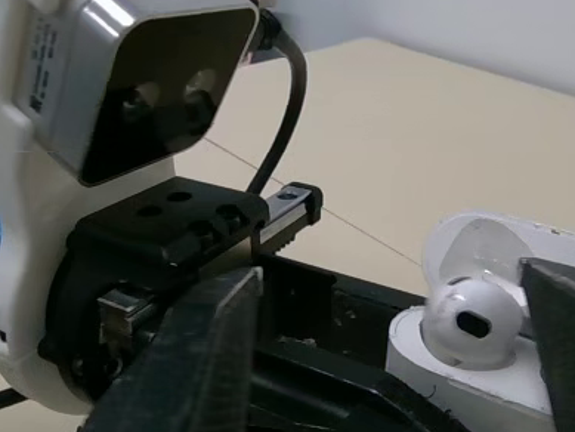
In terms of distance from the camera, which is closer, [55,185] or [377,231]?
[55,185]

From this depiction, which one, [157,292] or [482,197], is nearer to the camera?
[157,292]

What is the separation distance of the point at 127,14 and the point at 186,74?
0.075 ft

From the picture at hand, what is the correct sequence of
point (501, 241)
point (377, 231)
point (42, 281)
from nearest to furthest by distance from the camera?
point (501, 241) → point (42, 281) → point (377, 231)

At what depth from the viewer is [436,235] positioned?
0.106 metres

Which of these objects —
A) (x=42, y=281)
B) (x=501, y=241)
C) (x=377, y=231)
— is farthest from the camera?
(x=377, y=231)

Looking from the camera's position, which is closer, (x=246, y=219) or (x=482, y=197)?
(x=246, y=219)

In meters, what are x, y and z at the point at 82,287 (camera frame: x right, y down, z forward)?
(-0.045, 0.016, 0.131)

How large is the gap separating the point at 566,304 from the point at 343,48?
78.0cm

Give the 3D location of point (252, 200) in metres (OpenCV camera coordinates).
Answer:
(-0.009, -0.004, 0.147)

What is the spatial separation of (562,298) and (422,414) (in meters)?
0.030

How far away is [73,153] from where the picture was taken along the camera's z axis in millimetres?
114

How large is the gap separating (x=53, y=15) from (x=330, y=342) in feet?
0.295

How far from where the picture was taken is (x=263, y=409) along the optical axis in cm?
10.5

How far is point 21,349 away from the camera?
136mm

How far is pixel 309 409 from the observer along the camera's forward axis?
0.335 ft

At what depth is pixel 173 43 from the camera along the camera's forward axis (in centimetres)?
11.1

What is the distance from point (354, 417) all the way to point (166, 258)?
1.98 inches

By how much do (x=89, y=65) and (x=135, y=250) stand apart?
1.57 inches

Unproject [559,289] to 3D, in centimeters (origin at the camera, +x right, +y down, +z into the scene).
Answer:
(4.3, 1.2, 8.8)

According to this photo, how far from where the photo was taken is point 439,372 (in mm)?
93

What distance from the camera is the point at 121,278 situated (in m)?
0.126

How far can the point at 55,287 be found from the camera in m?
0.137
